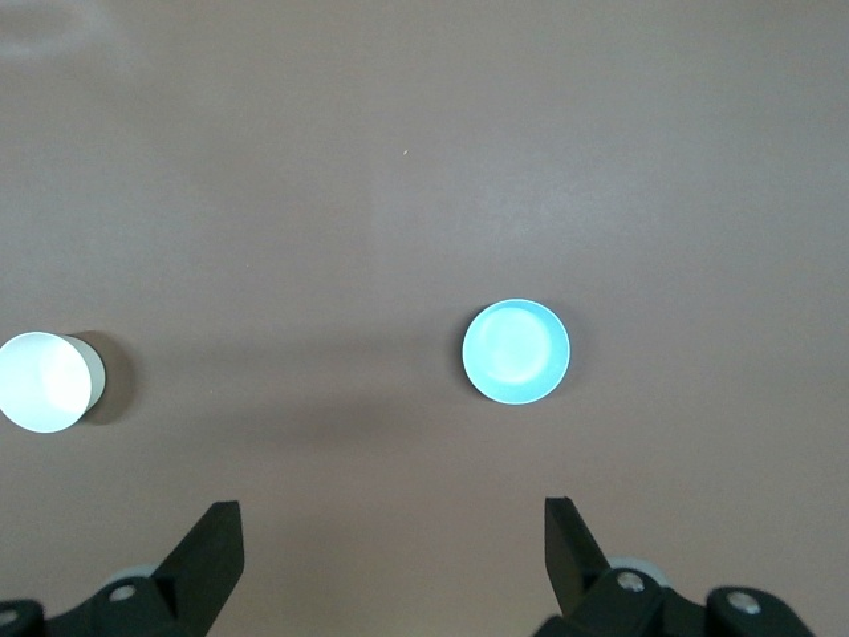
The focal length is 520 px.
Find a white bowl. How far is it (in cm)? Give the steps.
Pixel: (47, 381)
Edges: (53, 335), (53, 431)
Size in the image = 431 - 335 = 96 px
True size ≈ 11.2 cm
Distance = focal length * true size / size in the image = 520 * 11.2 / 96 = 60.7 cm
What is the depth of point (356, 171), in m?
0.598
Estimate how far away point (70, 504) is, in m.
0.655
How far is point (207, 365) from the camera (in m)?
0.630
